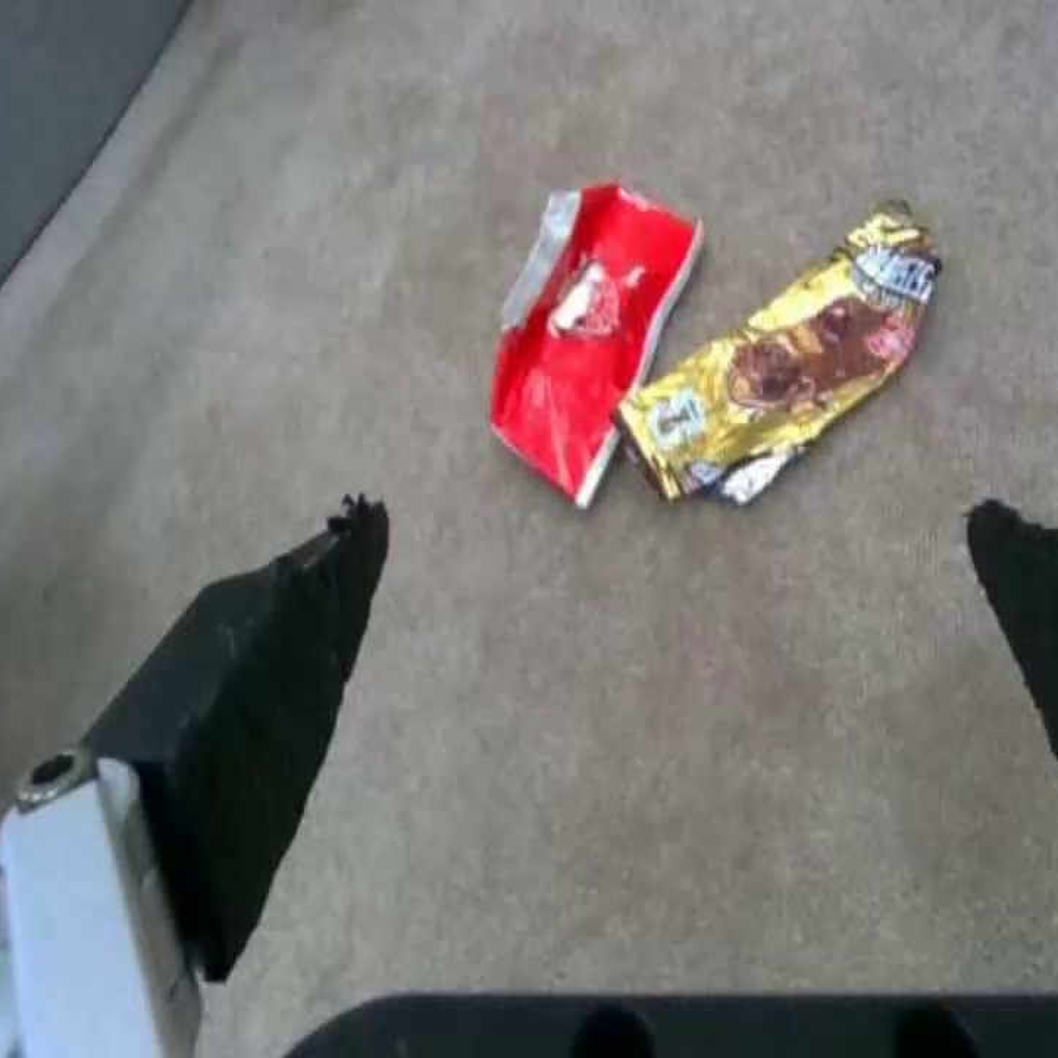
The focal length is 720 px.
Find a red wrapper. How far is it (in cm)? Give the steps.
Position in the image: (585, 338)
Edges: (507, 308), (647, 366)
Size in pixels = √((647 - 507)² + (366 - 308)²) = 152 px
True size ≈ 8.4 cm
Depth = focal length · true size / size in pixels = 720 · 8.4 / 152 = 39.8 cm
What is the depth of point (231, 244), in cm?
61.2
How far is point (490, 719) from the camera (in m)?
0.361
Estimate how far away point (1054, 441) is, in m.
0.344
